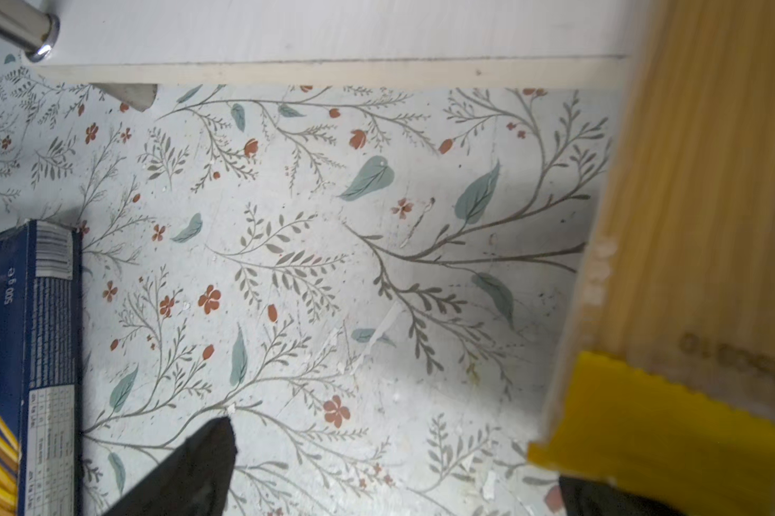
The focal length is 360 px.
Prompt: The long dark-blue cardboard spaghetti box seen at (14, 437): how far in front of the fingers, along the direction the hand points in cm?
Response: 7.6

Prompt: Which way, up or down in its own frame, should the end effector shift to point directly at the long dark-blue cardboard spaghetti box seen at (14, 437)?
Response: down

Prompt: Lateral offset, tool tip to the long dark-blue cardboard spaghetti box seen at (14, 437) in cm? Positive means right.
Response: -22.0

